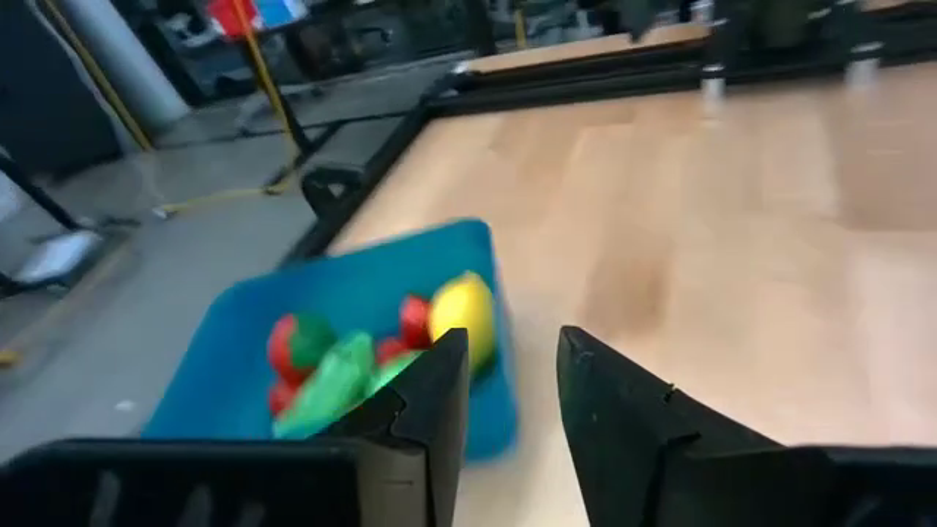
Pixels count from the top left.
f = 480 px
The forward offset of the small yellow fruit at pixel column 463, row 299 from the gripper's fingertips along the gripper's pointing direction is 14.9 centimetres.
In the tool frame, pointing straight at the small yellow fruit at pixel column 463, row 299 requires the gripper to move down.
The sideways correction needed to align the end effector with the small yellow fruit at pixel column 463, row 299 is 1.6 centimetres left.
